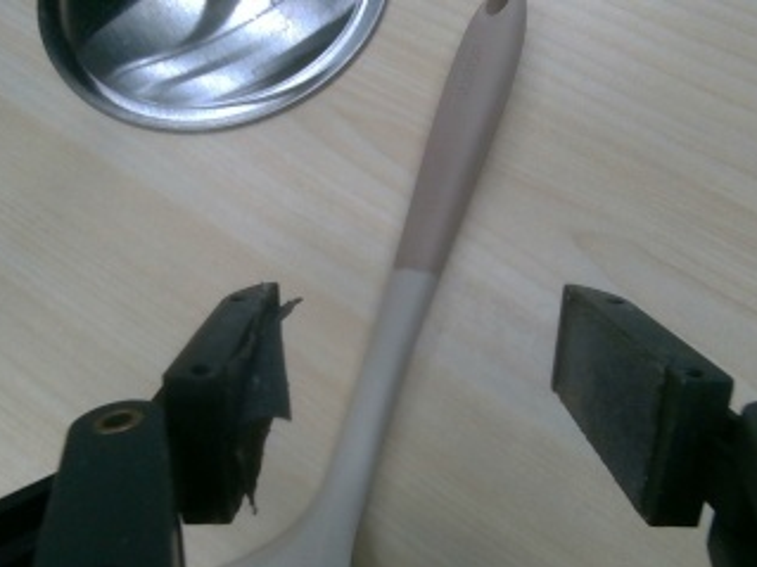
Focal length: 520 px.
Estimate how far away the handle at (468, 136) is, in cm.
19.6
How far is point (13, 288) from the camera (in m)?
0.19
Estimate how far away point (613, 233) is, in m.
0.18
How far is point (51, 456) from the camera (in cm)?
17.5
